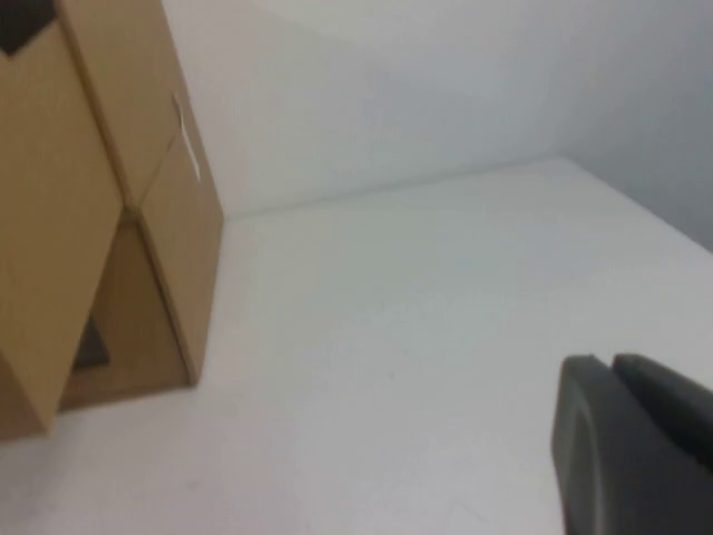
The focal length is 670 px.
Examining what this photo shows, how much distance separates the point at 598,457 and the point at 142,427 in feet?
1.13

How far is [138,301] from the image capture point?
38.8cm

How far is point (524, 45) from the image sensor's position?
58.9cm

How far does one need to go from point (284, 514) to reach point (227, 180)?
379 mm

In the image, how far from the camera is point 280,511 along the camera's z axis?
0.31 meters

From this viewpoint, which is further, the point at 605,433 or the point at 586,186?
the point at 586,186

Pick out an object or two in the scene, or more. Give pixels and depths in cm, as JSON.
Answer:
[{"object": "pale wall", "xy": [368, 100], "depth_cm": 59.9}, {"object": "box", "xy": [146, 146], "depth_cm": 40.2}]

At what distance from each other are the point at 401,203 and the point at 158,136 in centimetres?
25.1

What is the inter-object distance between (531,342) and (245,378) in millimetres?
173

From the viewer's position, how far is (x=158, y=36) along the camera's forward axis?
0.50 m

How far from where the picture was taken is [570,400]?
0.357 ft

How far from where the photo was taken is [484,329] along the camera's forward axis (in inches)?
16.45

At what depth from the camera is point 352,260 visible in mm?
532

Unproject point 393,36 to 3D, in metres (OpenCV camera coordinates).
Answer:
(0.039, -0.203, 0.574)

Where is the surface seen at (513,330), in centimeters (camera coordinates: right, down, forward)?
(10.1, 3.4, 41.2)

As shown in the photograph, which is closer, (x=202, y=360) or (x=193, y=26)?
(x=202, y=360)

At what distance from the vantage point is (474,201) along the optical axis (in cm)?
59.7

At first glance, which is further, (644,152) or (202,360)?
(644,152)
